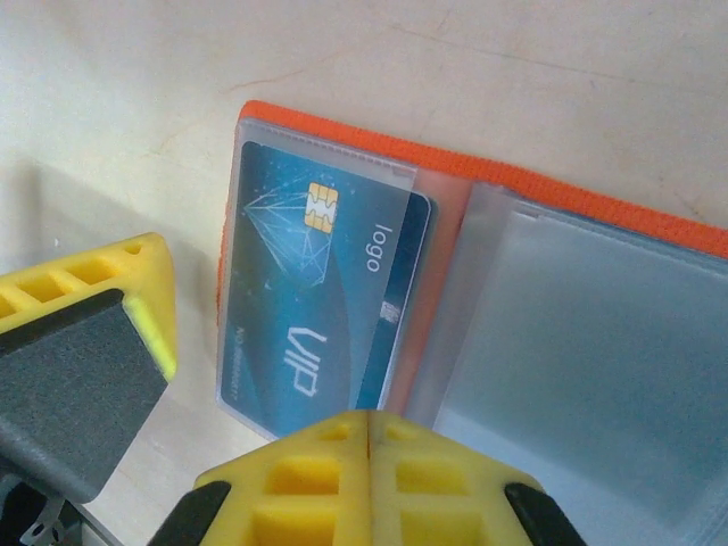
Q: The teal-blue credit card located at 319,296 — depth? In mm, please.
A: Approx. 125 mm
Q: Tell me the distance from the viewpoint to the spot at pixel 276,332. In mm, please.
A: Approx. 137 mm
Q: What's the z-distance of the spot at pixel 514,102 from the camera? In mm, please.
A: Approx. 91 mm
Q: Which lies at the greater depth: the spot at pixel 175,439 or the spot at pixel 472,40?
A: The spot at pixel 175,439
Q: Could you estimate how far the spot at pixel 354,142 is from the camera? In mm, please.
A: Approx. 110 mm
